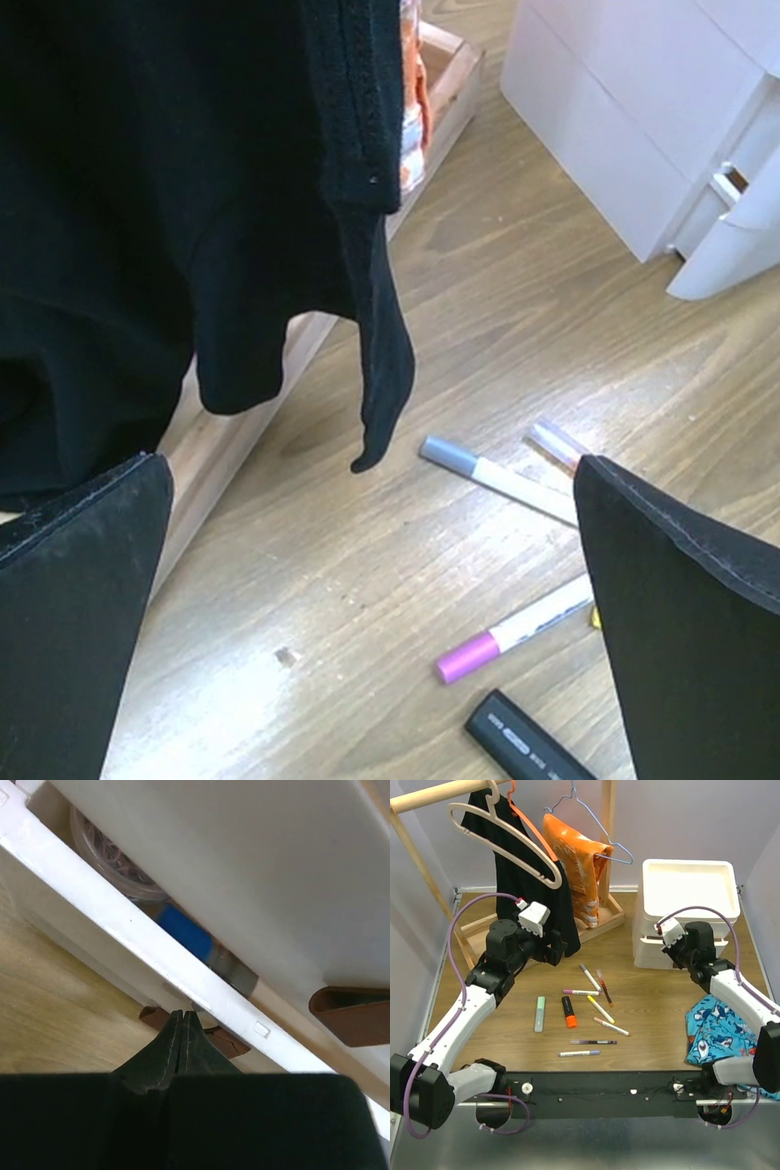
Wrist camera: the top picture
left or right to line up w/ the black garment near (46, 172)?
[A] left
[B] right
A
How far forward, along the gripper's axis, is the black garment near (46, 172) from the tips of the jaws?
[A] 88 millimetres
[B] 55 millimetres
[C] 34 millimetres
A
